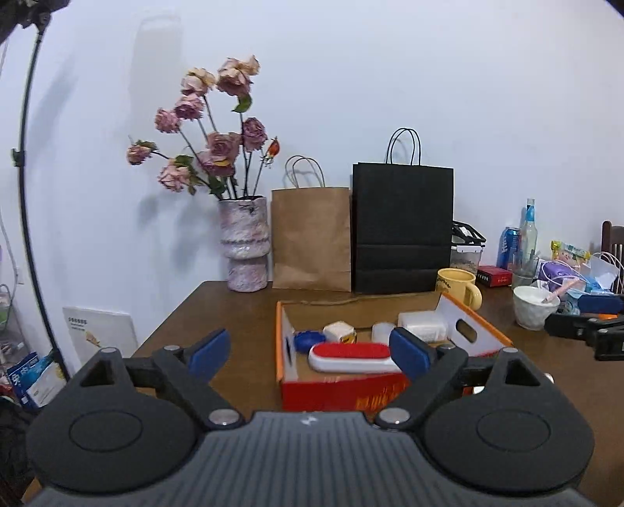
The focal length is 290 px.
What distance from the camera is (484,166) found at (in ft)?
2.392

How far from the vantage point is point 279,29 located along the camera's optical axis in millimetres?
642

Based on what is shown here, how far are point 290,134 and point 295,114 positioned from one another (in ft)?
0.198

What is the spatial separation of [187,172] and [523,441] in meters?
0.678

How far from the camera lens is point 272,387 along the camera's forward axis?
15.17 inches

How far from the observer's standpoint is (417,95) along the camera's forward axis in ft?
2.249

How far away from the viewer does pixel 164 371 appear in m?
0.076

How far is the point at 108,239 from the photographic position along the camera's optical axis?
2.715 ft

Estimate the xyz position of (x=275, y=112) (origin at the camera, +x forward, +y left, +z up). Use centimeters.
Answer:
(71.6, 9.8, 40.2)

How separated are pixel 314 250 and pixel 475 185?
51.9 centimetres

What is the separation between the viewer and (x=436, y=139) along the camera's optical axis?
71.8cm

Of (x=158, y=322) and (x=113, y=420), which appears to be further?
(x=158, y=322)

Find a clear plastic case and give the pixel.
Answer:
(423, 325)

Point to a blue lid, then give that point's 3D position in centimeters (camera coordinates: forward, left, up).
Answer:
[308, 340], at (47.0, 0.5, -13.2)

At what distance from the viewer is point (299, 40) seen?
0.652 meters

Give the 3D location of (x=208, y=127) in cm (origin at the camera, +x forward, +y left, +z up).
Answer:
(71.6, 28.5, 36.9)

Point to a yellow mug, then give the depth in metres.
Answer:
(460, 286), 0.579 metres

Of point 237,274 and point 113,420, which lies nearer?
point 113,420

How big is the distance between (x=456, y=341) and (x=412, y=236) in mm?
304

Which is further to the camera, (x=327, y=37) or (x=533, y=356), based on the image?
(x=327, y=37)
